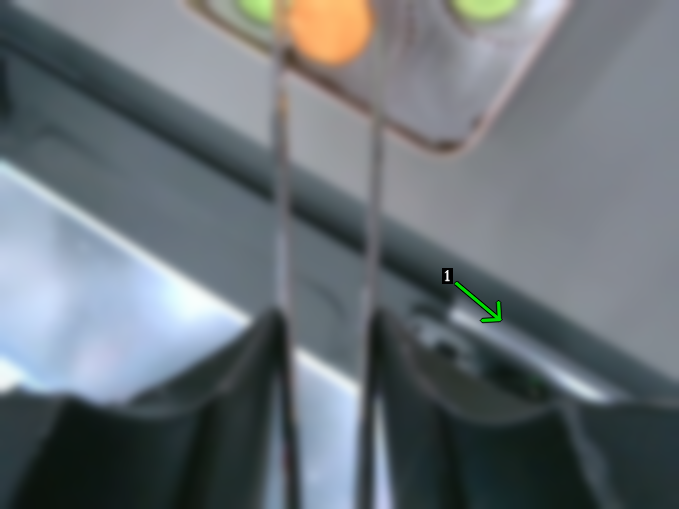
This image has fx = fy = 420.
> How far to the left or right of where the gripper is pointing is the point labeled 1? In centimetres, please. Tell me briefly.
Maybe 12.2 cm to the right.
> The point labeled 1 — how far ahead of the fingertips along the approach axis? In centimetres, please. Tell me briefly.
The point labeled 1 is 8.2 cm ahead.
